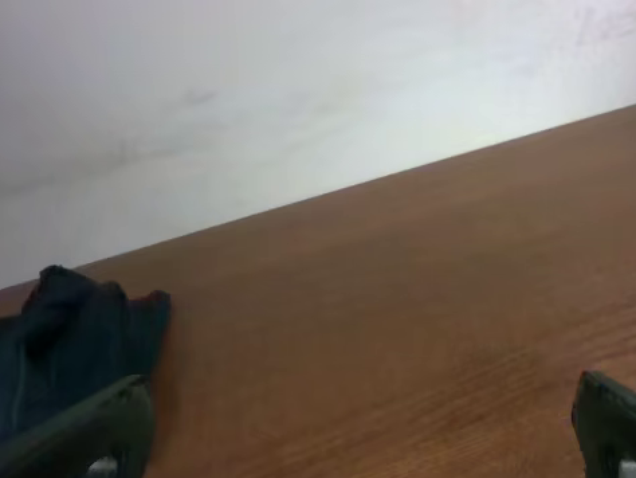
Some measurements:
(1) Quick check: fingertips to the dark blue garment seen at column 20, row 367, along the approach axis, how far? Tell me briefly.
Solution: About 136 mm, forward only.
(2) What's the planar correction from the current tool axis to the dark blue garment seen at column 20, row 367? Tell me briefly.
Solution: It's 215 mm left and 116 mm down.
